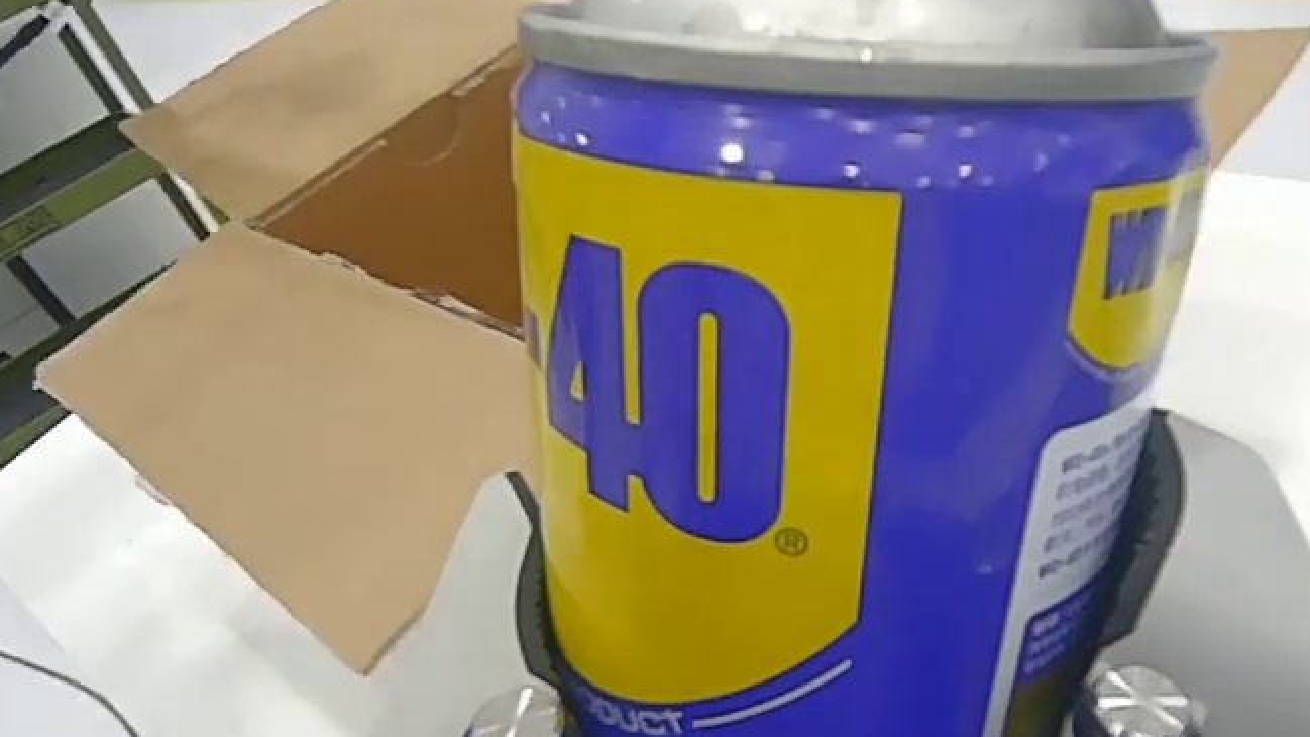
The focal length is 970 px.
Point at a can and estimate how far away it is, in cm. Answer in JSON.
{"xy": [864, 186], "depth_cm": 6.7}
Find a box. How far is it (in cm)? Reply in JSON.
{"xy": [325, 378], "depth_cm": 35.3}
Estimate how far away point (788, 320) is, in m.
0.073
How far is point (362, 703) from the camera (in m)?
0.461
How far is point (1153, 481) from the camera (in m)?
0.099
